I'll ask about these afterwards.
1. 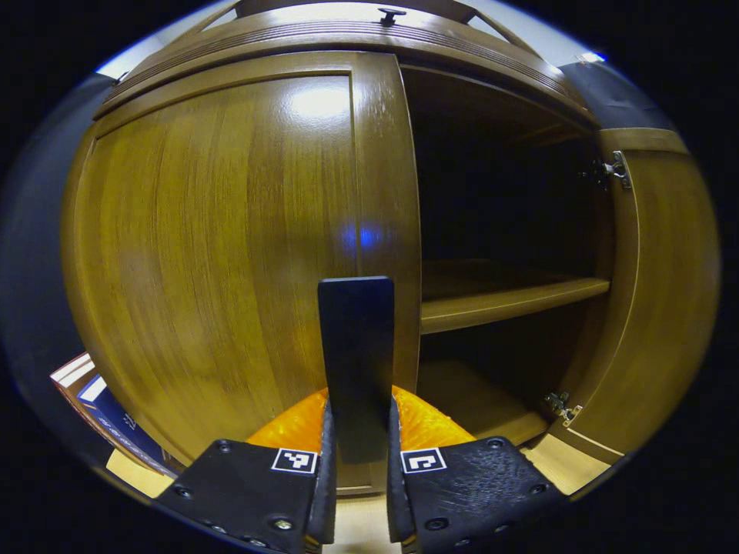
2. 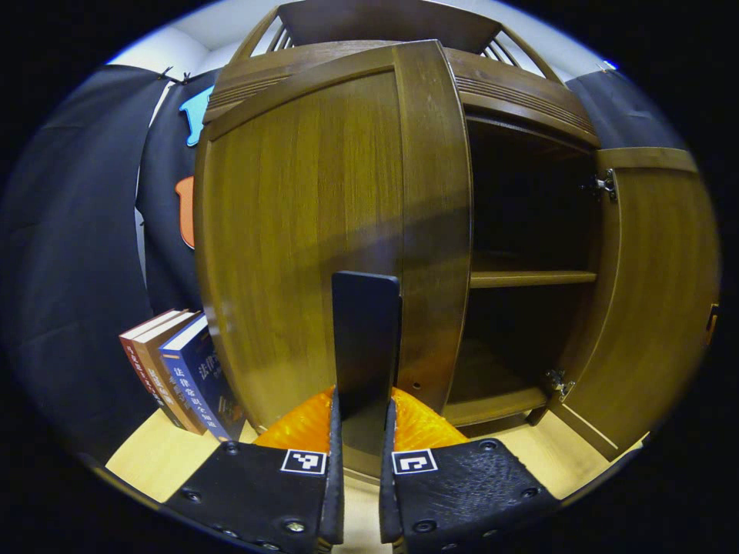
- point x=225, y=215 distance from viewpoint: 19cm
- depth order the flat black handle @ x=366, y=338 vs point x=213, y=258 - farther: point x=213, y=258
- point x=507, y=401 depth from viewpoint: 33cm
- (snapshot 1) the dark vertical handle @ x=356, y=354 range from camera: 10cm
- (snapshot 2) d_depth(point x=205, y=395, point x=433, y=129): 16cm
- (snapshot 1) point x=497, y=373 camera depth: 40cm
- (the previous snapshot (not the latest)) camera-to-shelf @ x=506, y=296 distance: 16cm
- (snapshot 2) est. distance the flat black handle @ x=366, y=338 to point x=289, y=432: 6cm
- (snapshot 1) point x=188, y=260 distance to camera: 10cm
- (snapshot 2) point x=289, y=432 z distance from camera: 8cm
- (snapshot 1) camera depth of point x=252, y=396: 13cm
